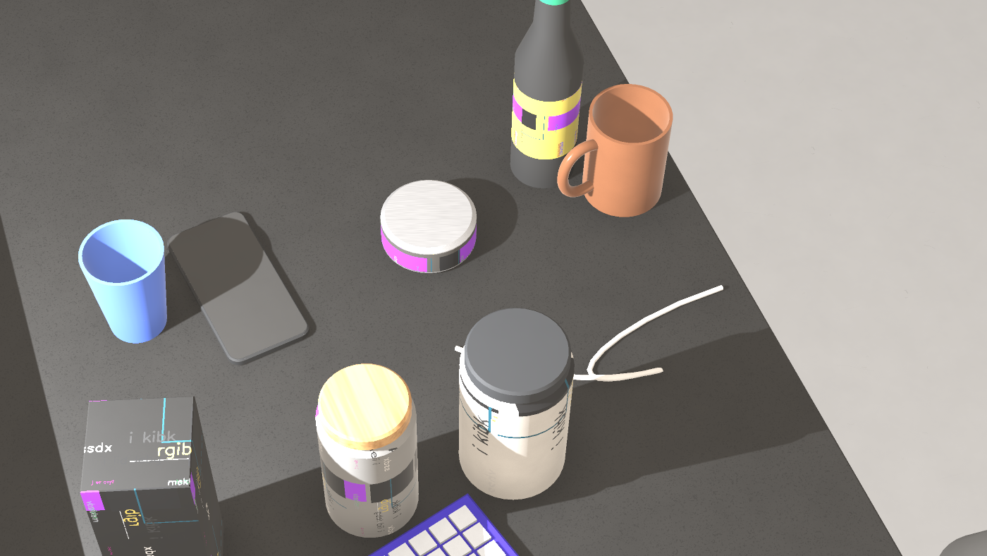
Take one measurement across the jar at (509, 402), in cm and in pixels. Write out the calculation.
Actual span ≈ 8.3 cm
Edges: (459, 401), (570, 405)
Span in pixels = √((570 − 459)² + (405 − 401)²) = 111 px
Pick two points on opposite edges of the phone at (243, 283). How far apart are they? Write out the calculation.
Actual span ≈ 7.4 cm
Edges: (200, 307), (274, 267)
Span in pixels = √((274 − 200)² + (307 − 267)²) = 84 px
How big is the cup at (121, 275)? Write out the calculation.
Actual span ≈ 10.5 cm
Edges: (119, 219), (125, 341)
Span in pixels = √((125 − 119)² + (341 − 219)²) = 122 px
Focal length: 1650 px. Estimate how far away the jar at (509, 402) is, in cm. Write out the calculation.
Distance = focal length × actual span / span in pixels = 1650 × 8.3 / 111 = 123.4 cm
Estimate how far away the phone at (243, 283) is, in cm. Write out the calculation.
Distance = focal length × actual span / span in pixels = 1650 × 7.4 / 84 = 145.4 cm
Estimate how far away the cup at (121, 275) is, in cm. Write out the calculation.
Distance = focal length × actual span / span in pixels = 1650 × 10.5 / 122 = 142.0 cm
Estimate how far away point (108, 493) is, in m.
1.10
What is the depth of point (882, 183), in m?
2.54
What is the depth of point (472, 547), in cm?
127.6
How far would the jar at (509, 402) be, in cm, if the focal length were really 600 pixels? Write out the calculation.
Distance = focal length × actual span / span in pixels = 600 × 8.3 / 111 = 44.9 cm
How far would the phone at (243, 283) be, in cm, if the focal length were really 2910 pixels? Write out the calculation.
Distance = focal length × actual span / span in pixels = 2910 × 7.4 / 84 = 256.4 cm
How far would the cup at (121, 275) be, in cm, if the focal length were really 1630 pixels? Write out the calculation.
Distance = focal length × actual span / span in pixels = 1630 × 10.5 / 122 = 140.3 cm
